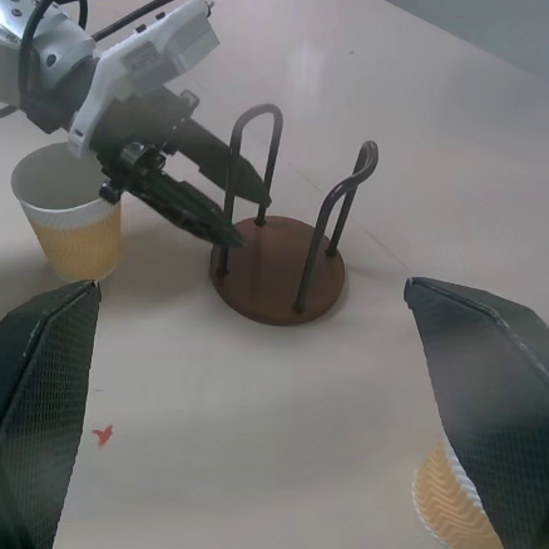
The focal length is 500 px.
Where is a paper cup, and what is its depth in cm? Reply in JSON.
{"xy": [75, 217], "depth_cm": 31.6}
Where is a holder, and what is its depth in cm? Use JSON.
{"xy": [261, 280], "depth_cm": 38.0}
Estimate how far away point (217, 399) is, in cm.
32.0
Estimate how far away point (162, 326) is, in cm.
35.3
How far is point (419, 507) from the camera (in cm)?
28.1
